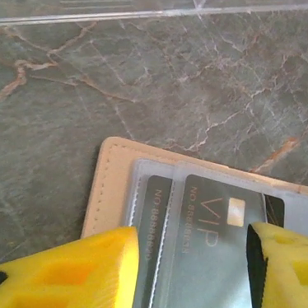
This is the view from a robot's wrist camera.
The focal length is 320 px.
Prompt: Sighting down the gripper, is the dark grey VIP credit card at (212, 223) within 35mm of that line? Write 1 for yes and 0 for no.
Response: 1

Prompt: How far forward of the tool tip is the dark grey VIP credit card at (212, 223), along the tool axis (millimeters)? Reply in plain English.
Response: About 32mm along the axis.

